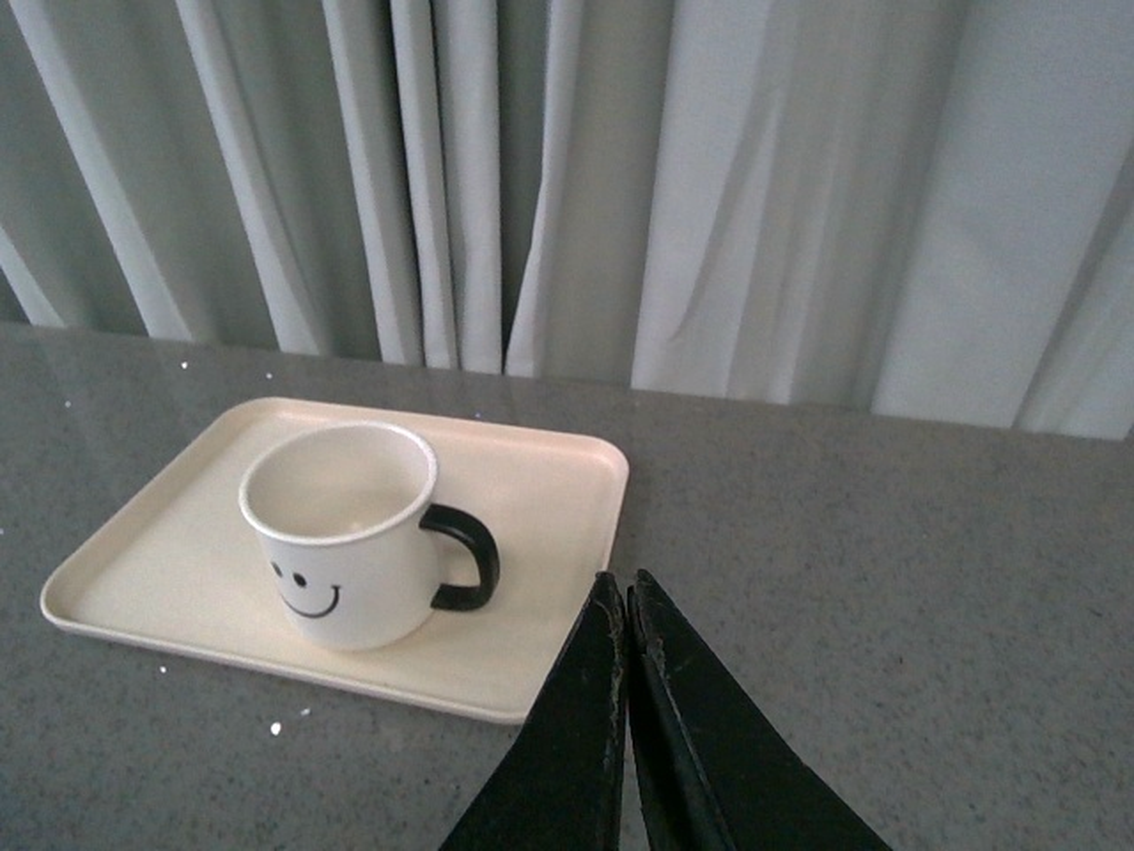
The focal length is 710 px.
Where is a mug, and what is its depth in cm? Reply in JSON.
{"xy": [344, 518], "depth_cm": 40.0}
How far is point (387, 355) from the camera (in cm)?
62.5
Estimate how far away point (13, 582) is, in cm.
41.1
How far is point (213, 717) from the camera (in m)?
0.338
